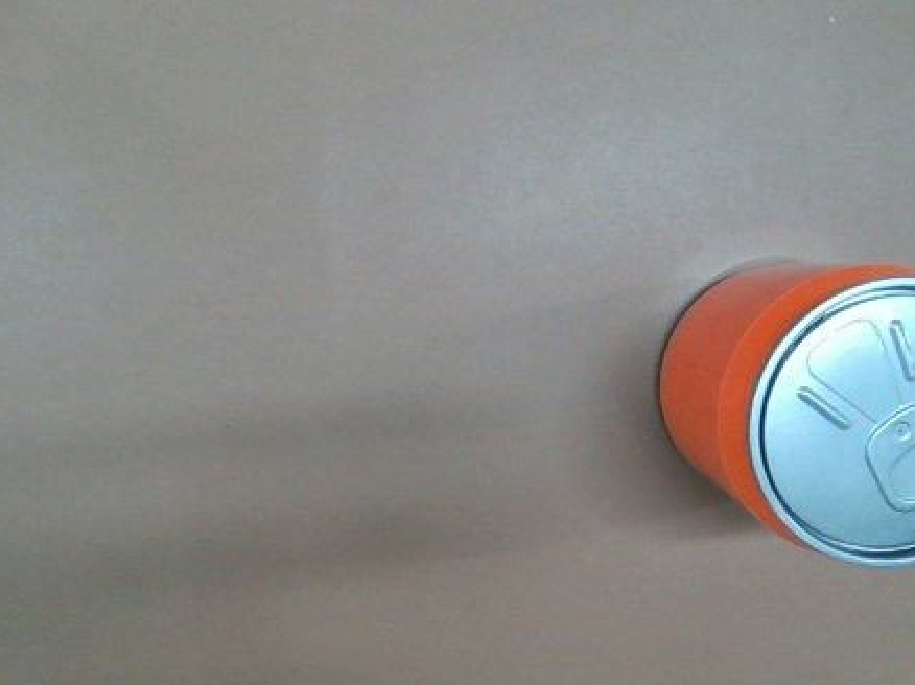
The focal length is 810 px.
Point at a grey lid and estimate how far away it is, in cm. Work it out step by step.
Pixel: (897, 410)
Endpoints: (897, 280), (897, 564)
Size in the image = 564 − 280 = 284 px
Real size ≈ 16.3 cm
Distance from the camera = focal length × real size / size in the image = 810 × 16.3 / 284 = 46.5 cm
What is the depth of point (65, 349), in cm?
64.8
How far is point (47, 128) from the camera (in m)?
0.616
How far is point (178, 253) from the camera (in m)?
0.632
